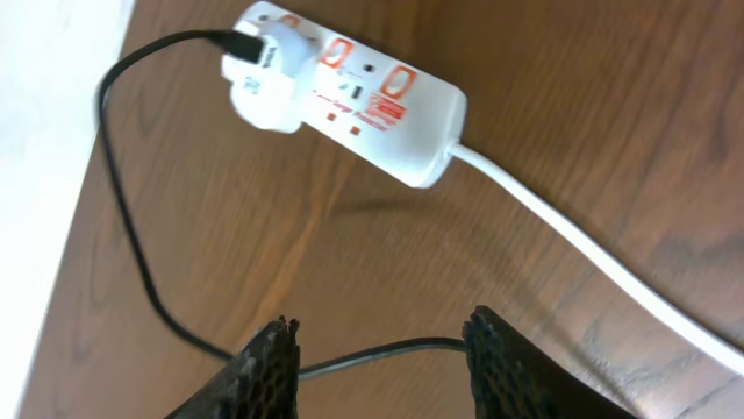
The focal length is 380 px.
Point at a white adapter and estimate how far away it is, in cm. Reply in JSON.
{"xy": [327, 83], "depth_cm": 25.8}
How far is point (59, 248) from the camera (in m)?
0.506
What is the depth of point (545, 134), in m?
0.215
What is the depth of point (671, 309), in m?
0.185
